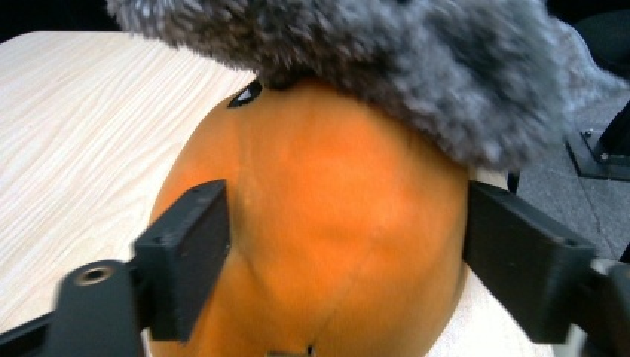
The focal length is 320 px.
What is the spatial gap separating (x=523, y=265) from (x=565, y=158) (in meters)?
1.33

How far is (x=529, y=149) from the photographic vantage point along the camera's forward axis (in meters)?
0.08

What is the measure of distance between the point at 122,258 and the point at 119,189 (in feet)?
0.20

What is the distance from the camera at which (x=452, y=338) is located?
0.14m

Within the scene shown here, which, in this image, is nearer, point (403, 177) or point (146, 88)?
point (403, 177)

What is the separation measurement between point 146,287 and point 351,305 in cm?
4.2

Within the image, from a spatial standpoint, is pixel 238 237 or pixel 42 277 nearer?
pixel 238 237

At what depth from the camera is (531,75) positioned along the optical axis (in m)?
0.08

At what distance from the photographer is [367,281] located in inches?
2.72

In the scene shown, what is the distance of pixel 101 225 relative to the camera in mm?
202

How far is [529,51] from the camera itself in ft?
0.25

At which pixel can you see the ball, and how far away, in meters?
[327,194], 0.070 meters

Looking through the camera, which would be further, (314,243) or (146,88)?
(146,88)

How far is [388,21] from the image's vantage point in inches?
2.87

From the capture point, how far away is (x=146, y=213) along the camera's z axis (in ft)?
0.68

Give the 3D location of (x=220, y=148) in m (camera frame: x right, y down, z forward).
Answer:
(-0.026, -0.008, 0.088)

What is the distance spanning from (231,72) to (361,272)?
1.011 feet

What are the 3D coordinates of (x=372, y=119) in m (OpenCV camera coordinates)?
(0.012, -0.013, 0.071)
